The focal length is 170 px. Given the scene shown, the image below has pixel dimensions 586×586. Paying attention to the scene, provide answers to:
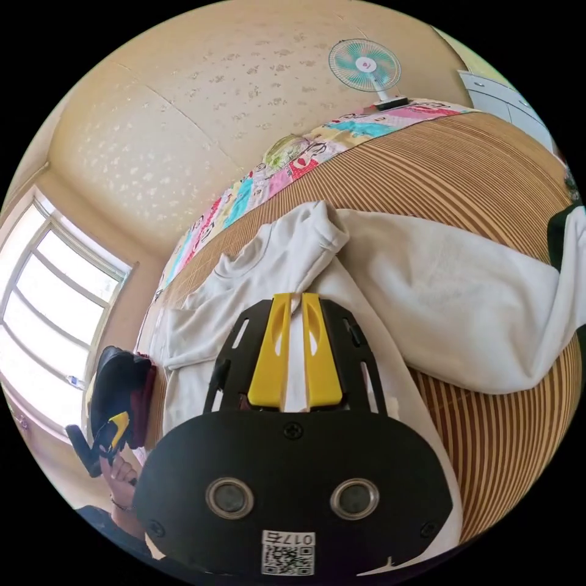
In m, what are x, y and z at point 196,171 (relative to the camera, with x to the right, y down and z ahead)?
(-0.729, -0.965, 0.960)

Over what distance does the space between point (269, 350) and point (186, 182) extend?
1.568 m

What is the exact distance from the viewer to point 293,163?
61.9cm

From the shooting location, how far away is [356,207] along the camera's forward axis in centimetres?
25.4

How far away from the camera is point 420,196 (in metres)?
0.186

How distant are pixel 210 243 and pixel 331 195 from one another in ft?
1.743

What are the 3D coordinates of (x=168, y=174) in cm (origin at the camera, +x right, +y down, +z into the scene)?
(-97.6, -97.6, 91.3)

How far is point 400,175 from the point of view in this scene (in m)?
0.227

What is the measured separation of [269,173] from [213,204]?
66.8cm

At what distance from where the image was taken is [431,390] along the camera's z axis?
3.93 inches

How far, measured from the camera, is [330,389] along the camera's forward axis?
0.203 feet

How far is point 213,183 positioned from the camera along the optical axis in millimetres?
1070

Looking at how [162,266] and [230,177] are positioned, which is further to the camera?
[162,266]

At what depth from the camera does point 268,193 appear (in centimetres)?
59.9

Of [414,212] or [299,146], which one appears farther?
[299,146]

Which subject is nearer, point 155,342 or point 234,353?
point 234,353

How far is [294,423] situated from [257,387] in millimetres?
22
